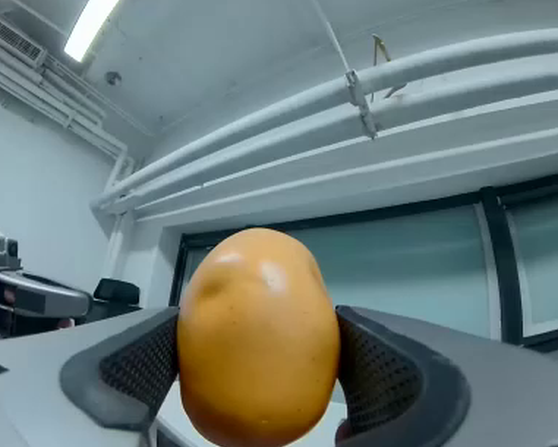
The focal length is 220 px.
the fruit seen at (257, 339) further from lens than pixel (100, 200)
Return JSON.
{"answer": false}
